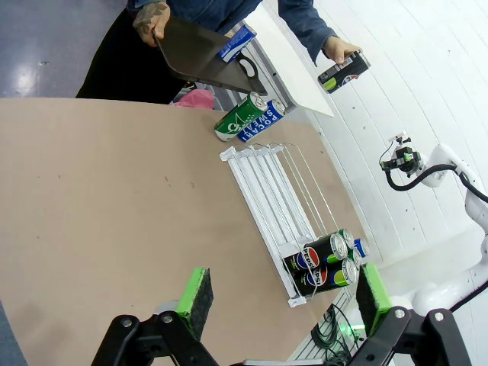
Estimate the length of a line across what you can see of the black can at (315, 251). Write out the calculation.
True span: about 4.9 cm
Endpoints: (312, 242), (319, 265)
Span in the image = sqrt((319 - 312)^2 + (265 - 242)^2) = 24 px
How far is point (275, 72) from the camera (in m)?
1.21
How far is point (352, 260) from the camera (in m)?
0.56
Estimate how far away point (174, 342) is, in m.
0.09
